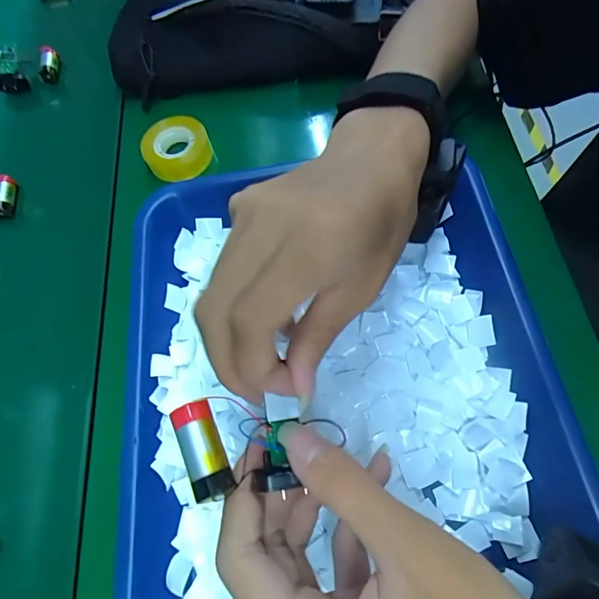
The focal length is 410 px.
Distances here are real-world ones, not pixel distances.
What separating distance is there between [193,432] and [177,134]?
0.29 metres

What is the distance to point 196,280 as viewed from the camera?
30.5 cm

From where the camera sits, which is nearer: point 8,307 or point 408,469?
point 408,469

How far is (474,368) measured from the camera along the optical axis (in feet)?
0.83

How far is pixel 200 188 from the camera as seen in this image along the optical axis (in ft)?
1.02

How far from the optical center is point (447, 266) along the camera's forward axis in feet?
0.94

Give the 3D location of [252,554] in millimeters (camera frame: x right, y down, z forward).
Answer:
(-17, 90, 144)

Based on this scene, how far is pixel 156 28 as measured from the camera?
37.5cm

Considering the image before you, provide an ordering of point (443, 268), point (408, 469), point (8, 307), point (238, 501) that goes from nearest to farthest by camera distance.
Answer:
1. point (238, 501)
2. point (408, 469)
3. point (443, 268)
4. point (8, 307)

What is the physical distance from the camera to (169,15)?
376 mm

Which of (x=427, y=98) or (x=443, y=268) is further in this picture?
(x=443, y=268)

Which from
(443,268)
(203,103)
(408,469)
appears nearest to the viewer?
(408,469)

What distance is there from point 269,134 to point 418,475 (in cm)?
36.5

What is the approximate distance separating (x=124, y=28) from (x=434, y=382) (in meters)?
0.41

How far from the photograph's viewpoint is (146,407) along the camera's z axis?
0.24m

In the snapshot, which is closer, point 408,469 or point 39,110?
point 408,469

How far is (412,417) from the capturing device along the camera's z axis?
0.25 m

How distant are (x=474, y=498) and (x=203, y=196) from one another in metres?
0.27

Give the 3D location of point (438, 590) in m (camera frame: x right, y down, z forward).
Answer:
(0.043, 0.090, 0.125)

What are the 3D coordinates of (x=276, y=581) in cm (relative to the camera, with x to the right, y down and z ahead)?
(-0.8, 9.5, 13.8)

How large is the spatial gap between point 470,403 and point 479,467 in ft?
0.12

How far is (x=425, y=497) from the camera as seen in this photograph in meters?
0.24

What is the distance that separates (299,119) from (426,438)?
13.55 inches
